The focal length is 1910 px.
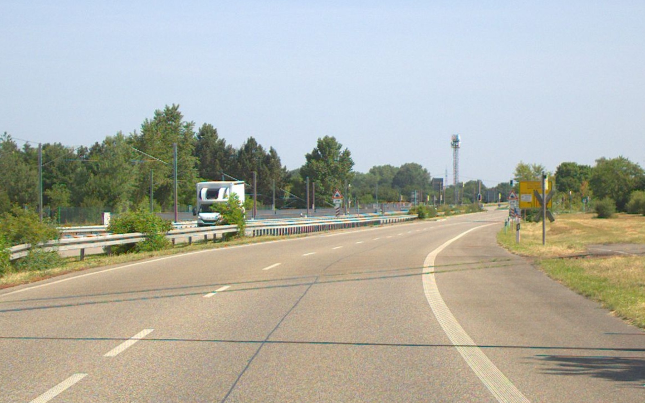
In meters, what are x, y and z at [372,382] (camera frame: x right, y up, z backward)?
(0.43, -1.54, -16.37)

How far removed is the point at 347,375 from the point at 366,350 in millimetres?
2607

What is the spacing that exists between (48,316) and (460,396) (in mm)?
11453

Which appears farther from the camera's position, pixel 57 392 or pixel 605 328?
pixel 605 328

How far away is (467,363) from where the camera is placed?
1839 cm

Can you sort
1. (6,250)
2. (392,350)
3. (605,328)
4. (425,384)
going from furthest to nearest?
(6,250), (605,328), (392,350), (425,384)

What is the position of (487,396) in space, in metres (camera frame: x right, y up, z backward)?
(1.32, -1.56, -15.30)

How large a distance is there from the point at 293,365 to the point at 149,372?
1556mm

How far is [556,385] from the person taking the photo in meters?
16.3

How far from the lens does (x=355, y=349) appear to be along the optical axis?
19.9m

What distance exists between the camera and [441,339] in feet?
70.1

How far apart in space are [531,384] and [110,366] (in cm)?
399

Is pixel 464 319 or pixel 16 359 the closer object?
pixel 16 359

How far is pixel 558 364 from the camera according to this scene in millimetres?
18186

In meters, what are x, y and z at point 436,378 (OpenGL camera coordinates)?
(1.01, -1.55, -16.88)

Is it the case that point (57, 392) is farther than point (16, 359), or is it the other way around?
point (16, 359)

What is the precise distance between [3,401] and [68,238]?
34.3 metres

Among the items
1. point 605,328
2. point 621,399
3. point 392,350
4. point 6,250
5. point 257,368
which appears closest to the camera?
point 621,399

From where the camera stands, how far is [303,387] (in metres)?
15.9

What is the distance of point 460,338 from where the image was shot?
71.3 feet

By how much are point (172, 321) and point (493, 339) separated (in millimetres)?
4895

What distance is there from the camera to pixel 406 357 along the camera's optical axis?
61.8 ft

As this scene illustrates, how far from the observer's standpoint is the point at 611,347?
20463mm
